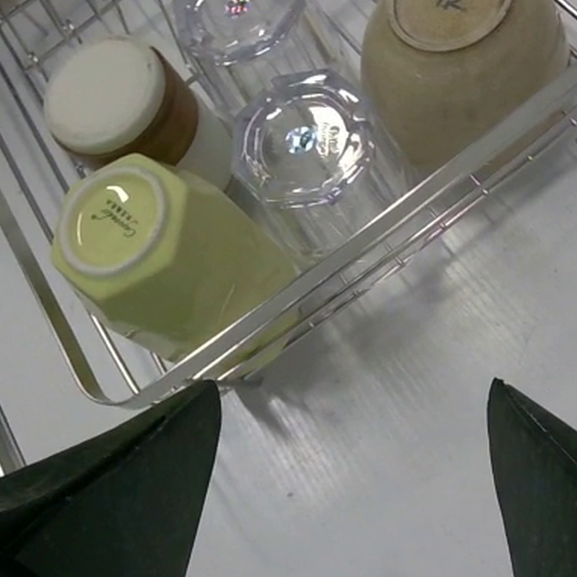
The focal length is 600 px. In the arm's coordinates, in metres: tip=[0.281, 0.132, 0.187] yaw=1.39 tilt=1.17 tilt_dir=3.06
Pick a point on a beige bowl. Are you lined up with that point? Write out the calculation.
Beige bowl: pixel (467, 37)
Where the gripper would land if it went straight down: (447, 449)
Offset right in the image ~ 0.028 m
Offset up in the image ~ 0.179 m
Image right, in the arm's axes = (cos(yaw), sin(yaw)) = (cos(1.39), sin(1.39)) = (0.180, 0.984)
Image up, in the arm's axes = (-sin(yaw), cos(yaw)) = (-0.984, 0.180)
Move = offset right * image right + offset up * image up = 0.028 * (0.180, 0.984) + 0.179 * (-0.984, 0.180) = (-0.171, 0.060) m
Target = tip + move = (0.281, 0.132) + (-0.171, 0.060) = (0.110, 0.192) m
Length of the move = sqrt((-0.171)**2 + 0.060**2) = 0.181 m
Lined up (within 0.02 m)? 0.181 >= 0.02, so no
